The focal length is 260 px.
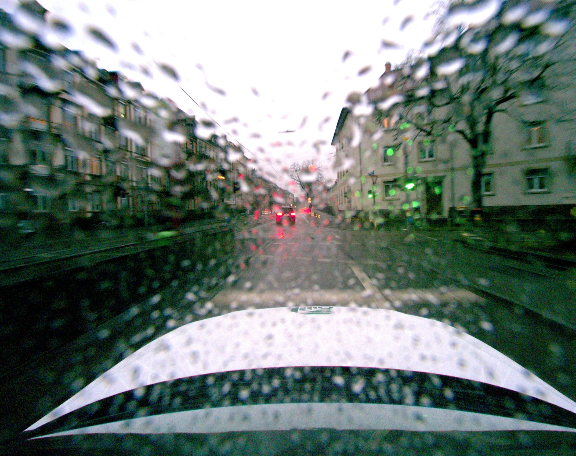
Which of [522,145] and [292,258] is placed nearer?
[292,258]

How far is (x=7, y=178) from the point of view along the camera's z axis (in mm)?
22207

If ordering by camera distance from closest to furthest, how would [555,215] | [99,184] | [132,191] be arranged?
[555,215], [99,184], [132,191]

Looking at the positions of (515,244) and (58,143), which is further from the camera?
(58,143)

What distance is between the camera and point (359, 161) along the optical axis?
22.8m

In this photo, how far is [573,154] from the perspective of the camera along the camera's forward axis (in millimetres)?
14738

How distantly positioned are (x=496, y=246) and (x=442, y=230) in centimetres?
800

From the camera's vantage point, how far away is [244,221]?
42.0ft

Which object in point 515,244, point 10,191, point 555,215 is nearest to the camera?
point 515,244

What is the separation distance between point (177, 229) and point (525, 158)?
71.9ft

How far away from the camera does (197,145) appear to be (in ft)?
17.3

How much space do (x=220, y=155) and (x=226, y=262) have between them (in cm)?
6324

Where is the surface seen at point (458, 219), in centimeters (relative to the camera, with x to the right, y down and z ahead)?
(1089, -55, 1579)

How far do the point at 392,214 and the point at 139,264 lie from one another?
21.3 m

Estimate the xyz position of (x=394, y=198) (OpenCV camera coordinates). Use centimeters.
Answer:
(925, -252, 2171)

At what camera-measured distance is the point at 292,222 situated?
24.8 metres

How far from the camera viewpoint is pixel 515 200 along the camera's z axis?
55.8ft

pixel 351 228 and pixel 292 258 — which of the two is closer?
pixel 292 258

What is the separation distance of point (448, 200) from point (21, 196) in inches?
1345

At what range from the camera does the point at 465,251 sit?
812 cm

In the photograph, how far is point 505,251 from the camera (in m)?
7.11

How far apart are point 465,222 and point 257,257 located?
1378cm

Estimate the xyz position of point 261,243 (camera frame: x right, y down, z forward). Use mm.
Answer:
(-1092, 631, 11331)
